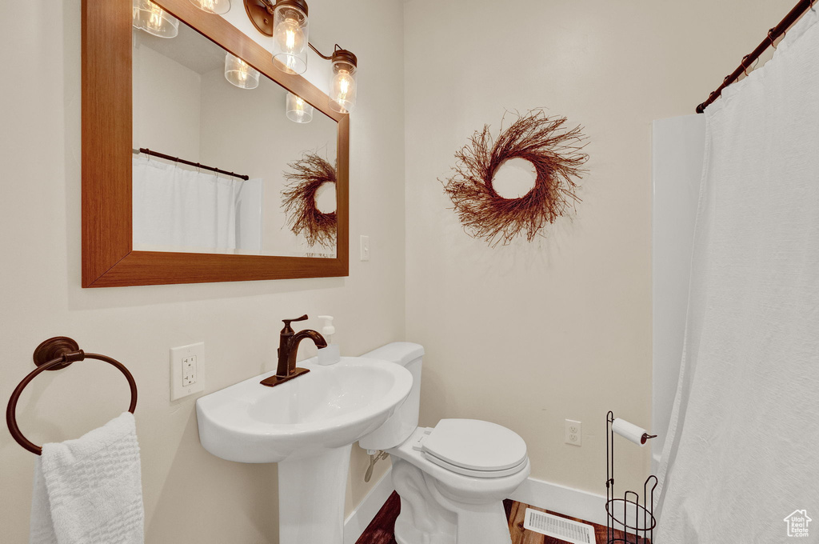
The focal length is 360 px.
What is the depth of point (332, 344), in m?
1.206
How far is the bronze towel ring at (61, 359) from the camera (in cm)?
63.4
